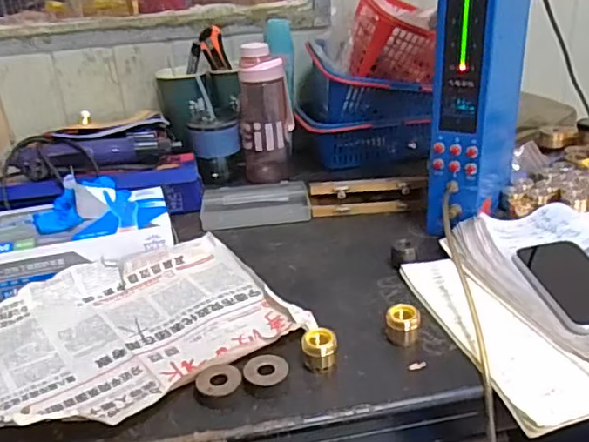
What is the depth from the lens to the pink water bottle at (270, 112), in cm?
94.6
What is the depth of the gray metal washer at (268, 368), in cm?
53.8
